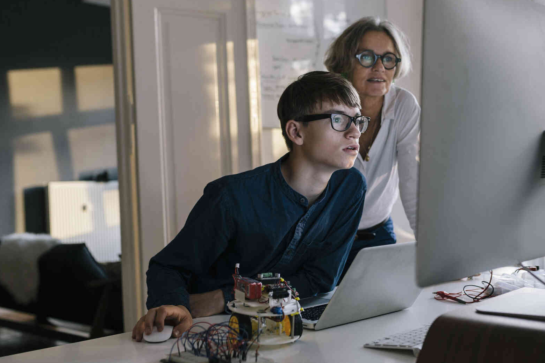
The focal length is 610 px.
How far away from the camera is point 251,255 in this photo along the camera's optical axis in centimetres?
143

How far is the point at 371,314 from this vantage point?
47.6 inches

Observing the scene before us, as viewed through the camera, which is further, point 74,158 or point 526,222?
point 74,158

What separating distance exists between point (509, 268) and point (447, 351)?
1483 mm

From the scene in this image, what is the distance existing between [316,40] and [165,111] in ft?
3.71

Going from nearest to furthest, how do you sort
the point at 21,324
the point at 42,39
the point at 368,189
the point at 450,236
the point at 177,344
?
the point at 450,236 → the point at 177,344 → the point at 368,189 → the point at 21,324 → the point at 42,39

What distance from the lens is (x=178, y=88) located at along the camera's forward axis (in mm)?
2563

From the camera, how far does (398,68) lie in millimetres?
2110

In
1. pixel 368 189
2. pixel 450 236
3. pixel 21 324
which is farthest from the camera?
pixel 21 324

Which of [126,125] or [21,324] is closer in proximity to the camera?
[126,125]

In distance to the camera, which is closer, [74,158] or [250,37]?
[250,37]

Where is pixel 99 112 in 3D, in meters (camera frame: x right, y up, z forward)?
(-1.89, 0.76, 6.74)

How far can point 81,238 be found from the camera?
21.0ft

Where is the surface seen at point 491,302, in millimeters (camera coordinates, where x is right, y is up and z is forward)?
(343, -189, 940)

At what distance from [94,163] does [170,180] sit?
4416mm

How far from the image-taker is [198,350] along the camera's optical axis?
3.19ft

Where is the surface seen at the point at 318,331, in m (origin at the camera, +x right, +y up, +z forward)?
(0.09, -0.28, 1.13)

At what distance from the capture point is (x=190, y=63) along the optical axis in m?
2.60

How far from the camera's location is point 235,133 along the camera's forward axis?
2720 millimetres

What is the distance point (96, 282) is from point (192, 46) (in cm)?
143

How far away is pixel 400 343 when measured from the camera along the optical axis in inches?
38.7

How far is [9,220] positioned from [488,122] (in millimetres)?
6010

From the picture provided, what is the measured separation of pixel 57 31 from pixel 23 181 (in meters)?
1.57
